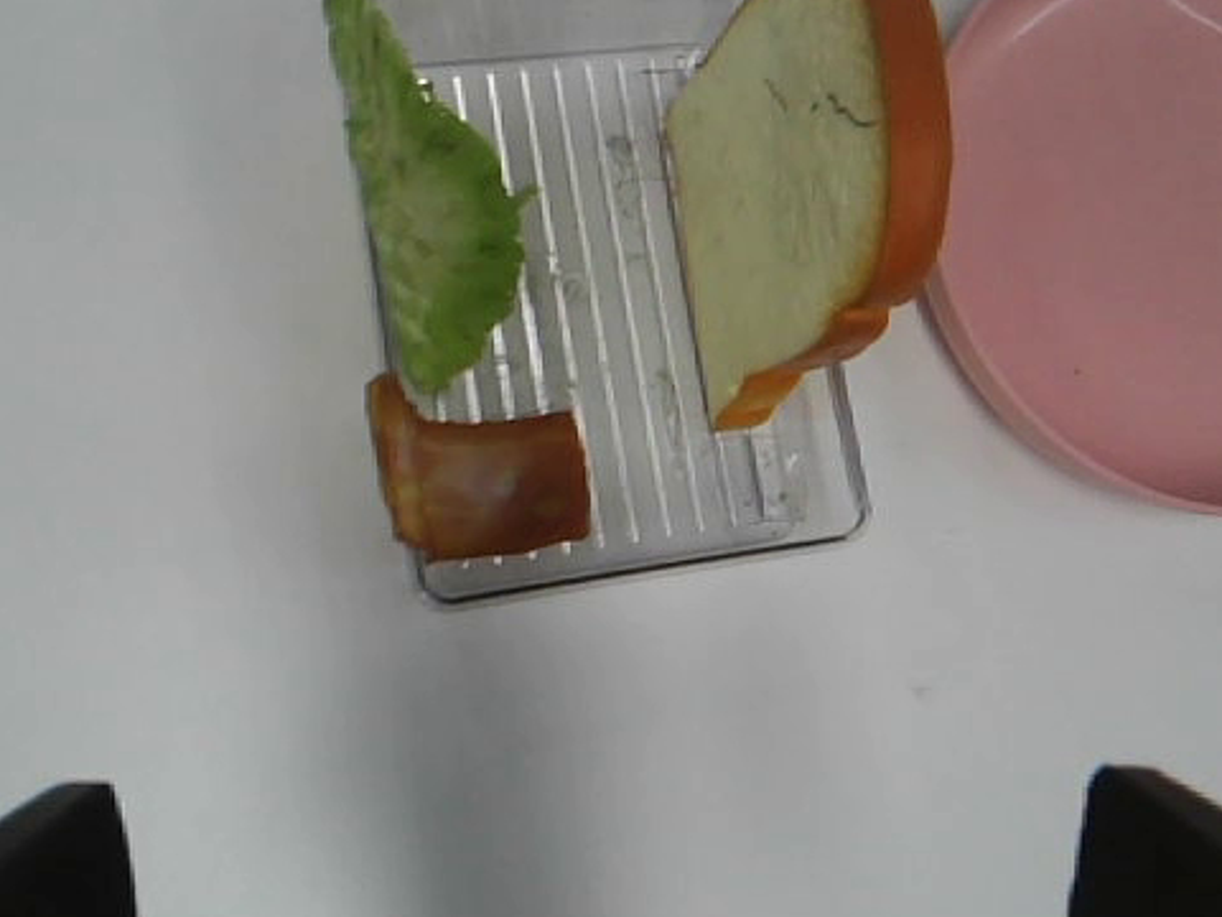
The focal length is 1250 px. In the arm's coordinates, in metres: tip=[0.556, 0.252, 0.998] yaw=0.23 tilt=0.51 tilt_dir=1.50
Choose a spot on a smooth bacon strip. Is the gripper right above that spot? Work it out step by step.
Smooth bacon strip: pixel (472, 487)
Where the gripper would land: (436, 739)
Gap right in the image: about 0.009 m
Gap up in the image: about 0.077 m
Image right, in the arm's axes = (cos(yaw), sin(yaw)) = (cos(0.23), sin(0.23)) = (0.974, 0.228)
Image up, in the arm's axes = (-sin(yaw), cos(yaw)) = (-0.228, 0.974)
Move = gap right * image right + gap up * image up = 0.009 * (0.974, 0.228) + 0.077 * (-0.228, 0.974) = (-0.009, 0.077) m
New position = tip + move = (0.556, 0.252) + (-0.009, 0.077) = (0.547, 0.329) m
Length of the move = sqrt((-0.009)^2 + 0.077^2) = 0.078 m
Lined up (within 0.02 m)? 0.078 >= 0.02, so no
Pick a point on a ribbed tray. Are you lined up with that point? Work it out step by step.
Ribbed tray: pixel (591, 345)
Where the gripper would land: (436, 739)
Gap right in the image: about 0.047 m
Gap up in the image: about 0.127 m
Image right, in the arm's axes = (cos(yaw), sin(yaw)) = (cos(0.23), sin(0.23)) = (0.974, 0.228)
Image up, in the arm's axes = (-sin(yaw), cos(yaw)) = (-0.228, 0.974)
Move = gap right * image right + gap up * image up = 0.047 * (0.974, 0.228) + 0.127 * (-0.228, 0.974) = (0.017, 0.134) m
New position = tip + move = (0.556, 0.252) + (0.017, 0.134) = (0.573, 0.386) m
Length of the move = sqrt(0.017^2 + 0.134^2) = 0.135 m
Lined up (within 0.02 m)? 0.135 >= 0.02, so no
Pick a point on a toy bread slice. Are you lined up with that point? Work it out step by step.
Toy bread slice: pixel (813, 118)
Where the gripper would land: (436, 739)
Gap right in the image: about 0.085 m
Gap up in the image: about 0.161 m
Image right, in the arm's axes = (cos(yaw), sin(yaw)) = (cos(0.23), sin(0.23)) = (0.974, 0.228)
Image up, in the arm's axes = (-sin(yaw), cos(yaw)) = (-0.228, 0.974)
Move = gap right * image right + gap up * image up = 0.085 * (0.974, 0.228) + 0.161 * (-0.228, 0.974) = (0.046, 0.176) m
New position = tip + move = (0.556, 0.252) + (0.046, 0.176) = (0.602, 0.428) m
Length of the move = sqrt(0.046^2 + 0.176^2) = 0.182 m
Lined up (within 0.02 m)? 0.182 >= 0.02, so no
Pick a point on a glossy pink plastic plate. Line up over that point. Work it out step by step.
Glossy pink plastic plate: pixel (1174, 289)
Where the gripper would land: (436, 739)
Gap right in the image: about 0.254 m
Gap up in the image: about 0.158 m
Image right, in the arm's axes = (cos(yaw), sin(yaw)) = (cos(0.23), sin(0.23)) = (0.974, 0.228)
Image up, in the arm's axes = (-sin(yaw), cos(yaw)) = (-0.228, 0.974)
Move = gap right * image right + gap up * image up = 0.254 * (0.974, 0.228) + 0.158 * (-0.228, 0.974) = (0.211, 0.212) m
New position = tip + move = (0.556, 0.252) + (0.211, 0.212) = (0.767, 0.464) m
Length of the move = sqrt(0.211^2 + 0.212^2) = 0.299 m
Lined up already (within 0.02 m)? 0.299 >= 0.02, so no
